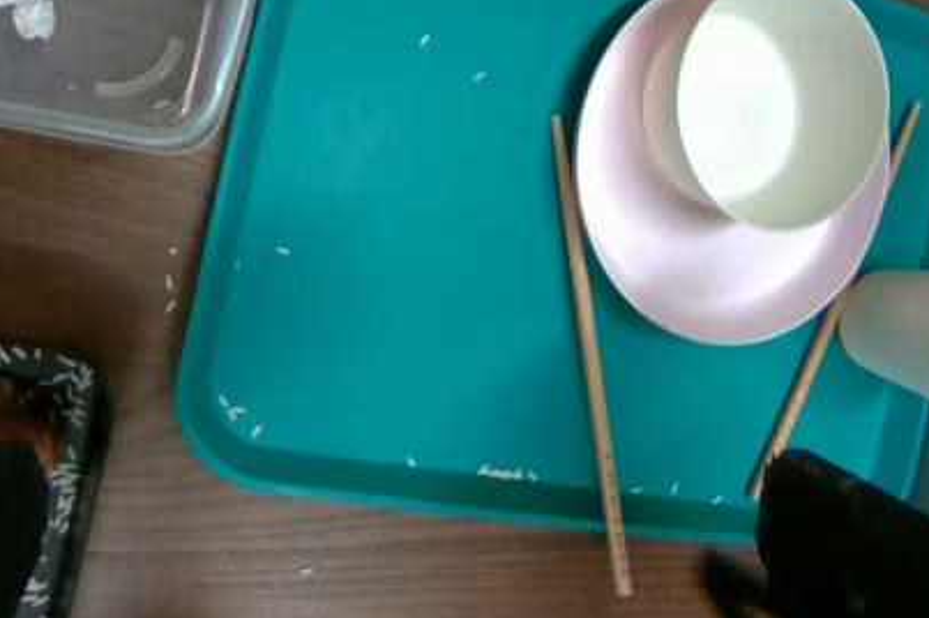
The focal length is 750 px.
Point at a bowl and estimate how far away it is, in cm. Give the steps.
Position in the image: (764, 86)
Endpoints: (681, 189), (868, 25)
Size in pixels = sqrt((868 - 681)^2 + (189 - 25)^2) = 249 px
Real size: about 11.9 cm
Depth = focal length * real size / size in pixels = 750 * 11.9 / 249 = 35.8 cm
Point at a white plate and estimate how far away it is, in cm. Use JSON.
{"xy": [729, 282], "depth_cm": 39.3}
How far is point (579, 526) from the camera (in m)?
0.371
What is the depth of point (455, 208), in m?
0.353
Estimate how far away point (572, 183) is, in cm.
36.5
